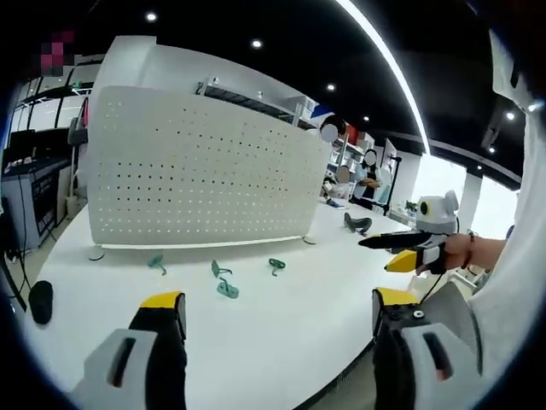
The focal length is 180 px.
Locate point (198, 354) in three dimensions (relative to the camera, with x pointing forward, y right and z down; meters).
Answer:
(0.171, -0.108, 0.203)

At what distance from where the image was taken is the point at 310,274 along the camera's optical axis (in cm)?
45.0

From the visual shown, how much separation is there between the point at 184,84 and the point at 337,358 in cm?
305.2

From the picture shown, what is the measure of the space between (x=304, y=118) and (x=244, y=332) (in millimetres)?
3075

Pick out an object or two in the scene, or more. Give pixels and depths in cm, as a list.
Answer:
- white tabletop (281, 333): 25.0 cm

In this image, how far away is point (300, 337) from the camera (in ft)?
0.81

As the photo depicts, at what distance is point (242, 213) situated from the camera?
1.616 ft

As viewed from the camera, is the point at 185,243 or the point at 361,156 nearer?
the point at 185,243

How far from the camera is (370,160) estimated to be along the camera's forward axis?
2.43 meters

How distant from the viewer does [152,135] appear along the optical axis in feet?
0.94

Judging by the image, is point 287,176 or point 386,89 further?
point 386,89

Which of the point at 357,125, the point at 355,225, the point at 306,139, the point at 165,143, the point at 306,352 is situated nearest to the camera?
the point at 306,352

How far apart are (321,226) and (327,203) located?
0.68 m

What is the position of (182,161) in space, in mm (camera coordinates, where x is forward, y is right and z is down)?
(352, -206, -104)

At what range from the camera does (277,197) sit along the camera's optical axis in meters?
0.55

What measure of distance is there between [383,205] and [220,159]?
6.845ft

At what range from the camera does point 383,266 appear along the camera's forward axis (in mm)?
573

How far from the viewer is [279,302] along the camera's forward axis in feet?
1.07
